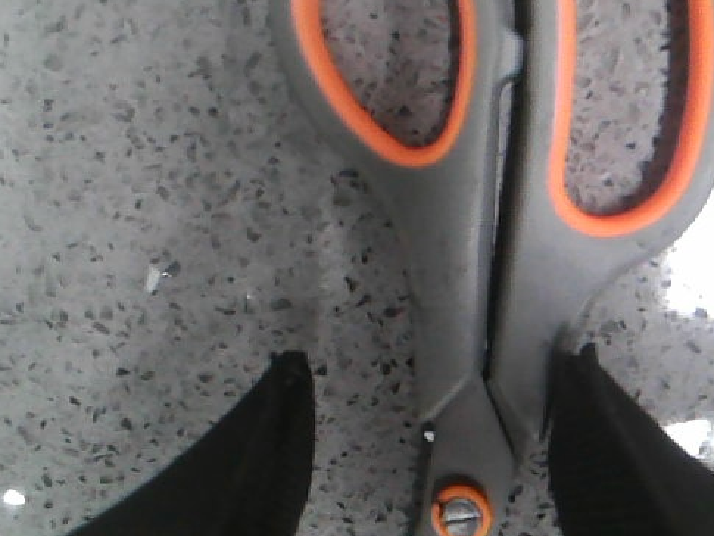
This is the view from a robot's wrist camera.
Zoomed in at the bottom of this image and scrolling up, which of the scissors seen at 454,230 or the orange pivot screw seen at 462,514 comes into view first?
1. the scissors
2. the orange pivot screw
Answer:
2
Viewed upside down, would the orange pivot screw seen at 462,514 look lower in the photo than the scissors seen at 454,230?
1. no
2. yes
Answer:
1
